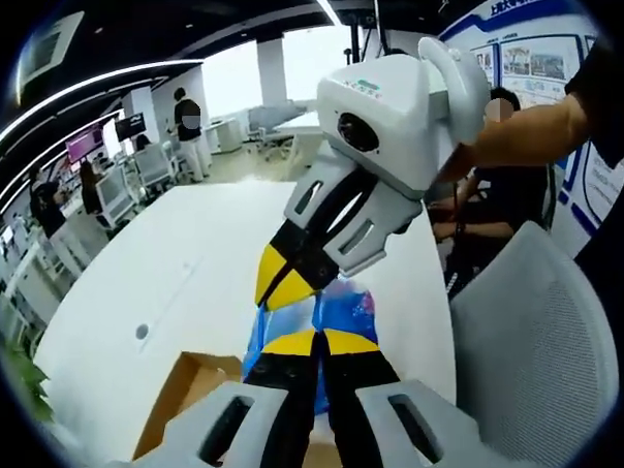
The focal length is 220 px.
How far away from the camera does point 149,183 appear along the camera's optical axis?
2504 millimetres

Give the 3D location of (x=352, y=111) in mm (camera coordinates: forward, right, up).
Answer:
(84, 17, 54)

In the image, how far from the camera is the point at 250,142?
4.515 metres

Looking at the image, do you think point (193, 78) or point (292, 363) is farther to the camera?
point (193, 78)

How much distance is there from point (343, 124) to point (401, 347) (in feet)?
1.080

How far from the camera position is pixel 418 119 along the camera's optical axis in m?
0.069

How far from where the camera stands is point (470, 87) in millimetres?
58

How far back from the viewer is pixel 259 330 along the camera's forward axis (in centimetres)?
13.4

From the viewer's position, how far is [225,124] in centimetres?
400.1

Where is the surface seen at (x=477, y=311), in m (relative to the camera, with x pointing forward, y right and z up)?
(0.265, 0.271, -0.129)

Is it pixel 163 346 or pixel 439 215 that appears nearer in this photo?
pixel 163 346

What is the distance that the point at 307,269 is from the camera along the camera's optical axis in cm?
13.9

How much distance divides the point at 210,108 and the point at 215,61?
51.91 inches

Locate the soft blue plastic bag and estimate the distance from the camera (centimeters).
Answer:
(347, 310), 13.7 centimeters

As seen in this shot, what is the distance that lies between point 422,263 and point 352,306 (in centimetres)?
35.7

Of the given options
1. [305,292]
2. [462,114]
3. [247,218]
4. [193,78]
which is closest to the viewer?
[462,114]

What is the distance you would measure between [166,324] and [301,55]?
515.7 cm

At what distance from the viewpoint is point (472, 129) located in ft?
0.231
